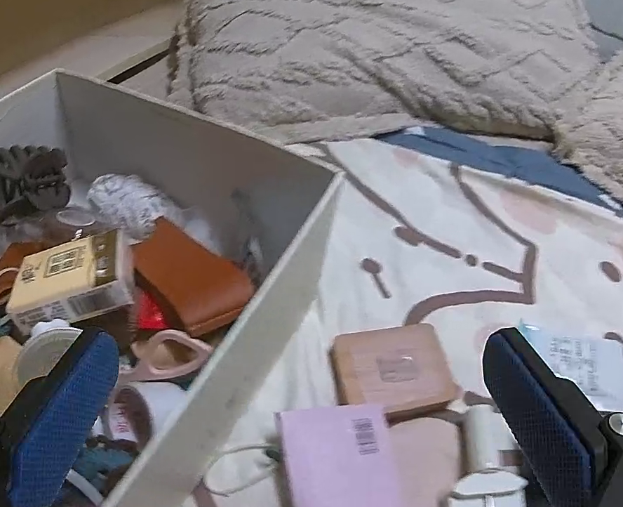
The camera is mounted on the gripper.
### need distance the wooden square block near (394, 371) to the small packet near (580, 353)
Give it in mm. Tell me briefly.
148 millimeters

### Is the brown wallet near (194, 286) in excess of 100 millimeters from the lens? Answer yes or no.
Yes.

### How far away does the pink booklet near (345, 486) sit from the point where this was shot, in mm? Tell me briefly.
Maybe 210 millimeters.

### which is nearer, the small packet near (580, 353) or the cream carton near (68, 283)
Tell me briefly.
The cream carton, by the look of it.

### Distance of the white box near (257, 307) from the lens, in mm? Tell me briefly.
Close to 179 millimeters.

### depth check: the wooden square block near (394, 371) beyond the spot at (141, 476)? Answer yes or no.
Yes.

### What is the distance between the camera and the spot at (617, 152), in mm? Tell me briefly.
Its depth is about 414 millimeters.

